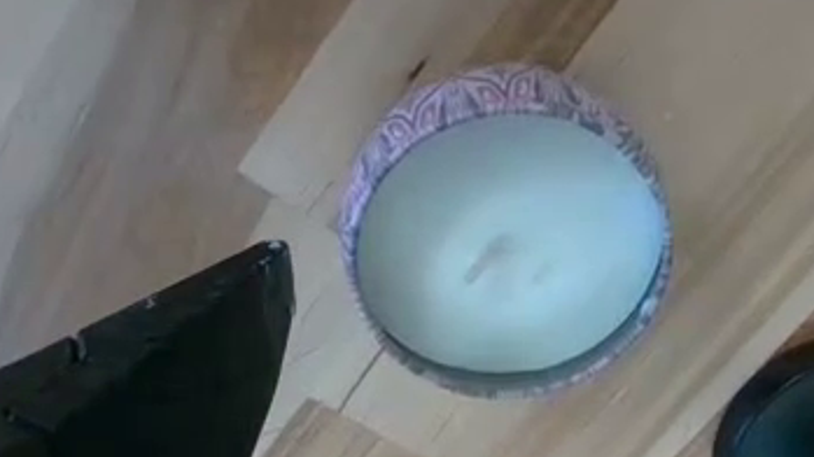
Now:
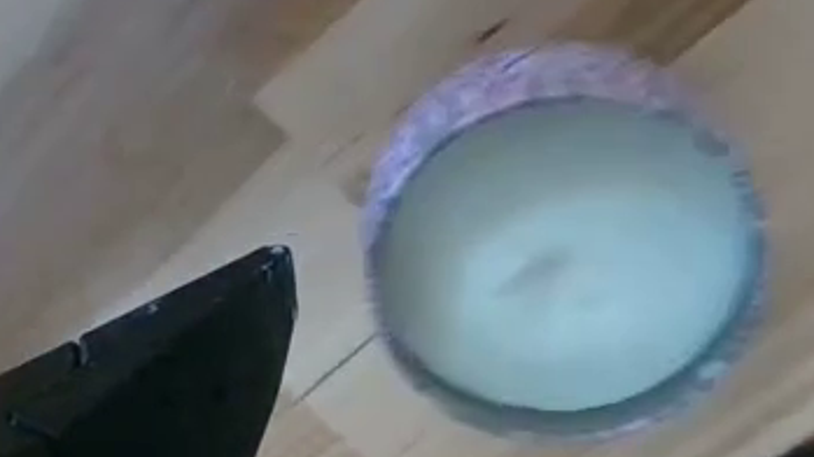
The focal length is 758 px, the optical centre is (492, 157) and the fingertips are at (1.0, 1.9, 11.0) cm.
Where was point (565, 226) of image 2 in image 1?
[505, 217]
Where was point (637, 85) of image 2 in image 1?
[528, 93]
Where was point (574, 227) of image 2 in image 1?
[514, 216]
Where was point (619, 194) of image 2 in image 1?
[541, 182]
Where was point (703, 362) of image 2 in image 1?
[644, 301]
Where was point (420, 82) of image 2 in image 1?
[367, 125]
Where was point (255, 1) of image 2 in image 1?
[221, 89]
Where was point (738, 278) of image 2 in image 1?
[654, 229]
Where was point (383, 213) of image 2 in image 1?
[350, 241]
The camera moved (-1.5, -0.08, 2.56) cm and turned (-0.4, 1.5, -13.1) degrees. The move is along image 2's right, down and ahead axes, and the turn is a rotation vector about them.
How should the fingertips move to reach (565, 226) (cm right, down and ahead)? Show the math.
Match in image 1: (505, 217)
Lens distortion: small
Corrected for the turn = (505, 217) rotated by (0.4, -1.5, 13.1) degrees = (472, 211)
Disparity in x = 472 - 565 = -93 px
Pixels from centre = 472 - 492 = -20 px
Depth = (focal length * move right - pixels from centre * move ahead) / disparity = (758 * (-1.5) - (-20) * 2.56) / (-93) = (-1137 - (-51.2)) / (-93) = -1085.8 / (-93) = 11.7 cm
Right of the camera = (x - centre x) * depth / focal length = (565 - 492) * 11.7 / 758 = 1.1 cm
Down from the camera = (y - centre y) * depth / focal length = (226 - 157) * 11.7 / 758 = 1.1 cm
From the fingertips = (right, down, depth) - fingertips = (1.1, 1.1, 11.7) - (1.0, 1.9, 11.0) = (0.1, -0.8, 0.7) cm
Between the fingers? maybe
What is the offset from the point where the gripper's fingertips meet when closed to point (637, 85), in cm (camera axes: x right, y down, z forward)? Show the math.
Match in image 1: (528, 93)
Lens distortion: small
Corrected for the turn = (528, 93) rotated by (0.4, -1.5, 13.1) degrees = (522, 95)
Disparity in x = 522 - 637 = -115 px
Pixels from centre = 522 - 492 = 30 px
Depth = (focal length * move right - pixels from centre * move ahead) / disparity = (758 * (-1.5) - 30 * 2.56) / (-115) = (-1137 - 76.8) / (-115) = -1213.8 / (-115) = 10.6 cm
Right of the camera = (x - centre x) * depth / focal length = (637 - 492) * 10.6 / 758 = 2.0 cm
Down from the camera = (y - centre y) * depth / focal length = (85 - 157) * 10.6 / 758 = -1.0 cm
From the fingertips = (right, down, depth) - fingertips = (2.0, -1.0, 10.6) - (1.0, 1.9, 11.0) = (1.0, -2.9, -0.4) cm
Between the fingers? no
